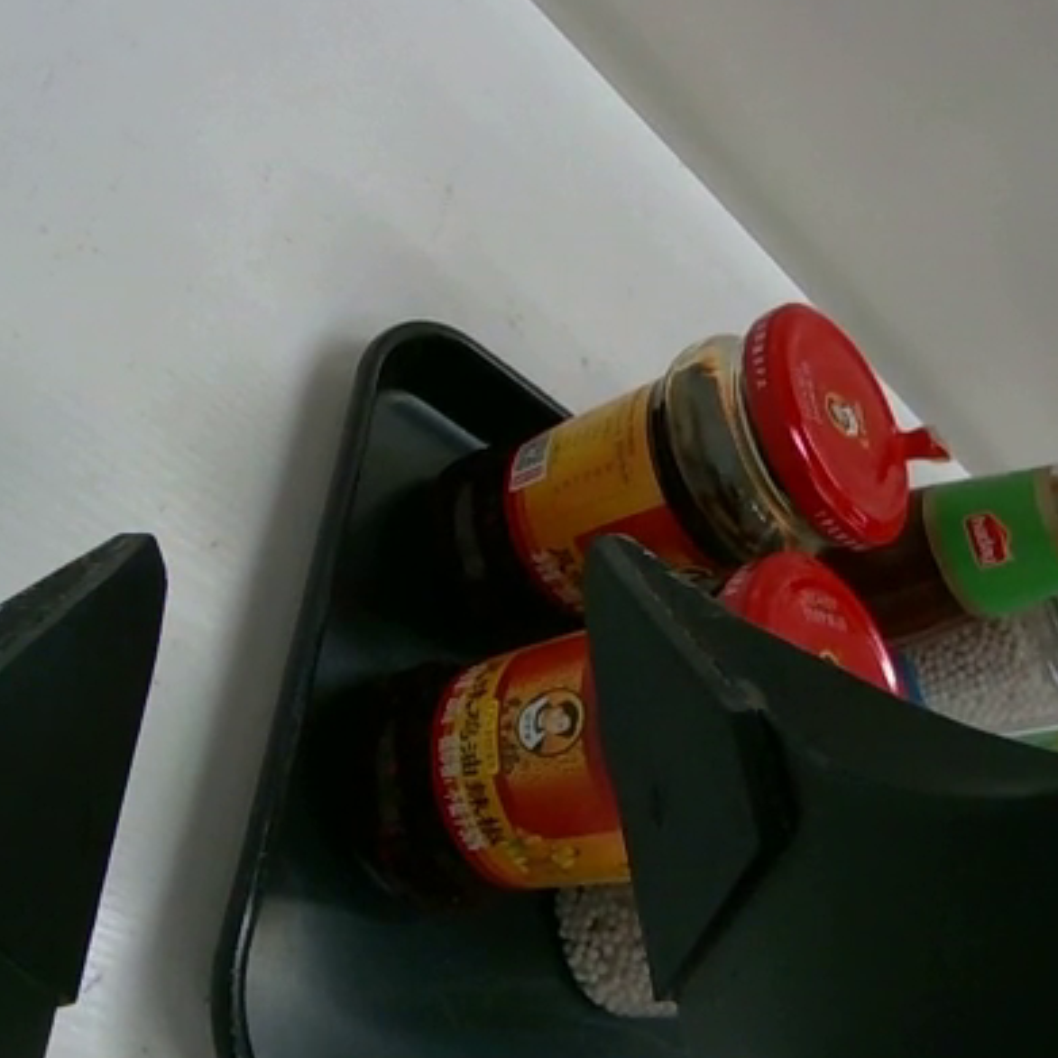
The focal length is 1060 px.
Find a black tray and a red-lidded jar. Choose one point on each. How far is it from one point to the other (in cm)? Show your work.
Black tray: at (334, 980), depth ≈ 26.6 cm
Red-lidded jar: at (761, 447), depth ≈ 25.3 cm
Gap across the image ≈ 17.0 cm
Depth gap = 26.6 - 25.3 = 1.3 cm
Total distance = √(gap across the image² + depth gap²) = √(17.0² + 1.3²) = 17.0 cm
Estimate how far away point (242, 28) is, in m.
0.378
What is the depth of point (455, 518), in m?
0.327
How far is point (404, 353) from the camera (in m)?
0.347
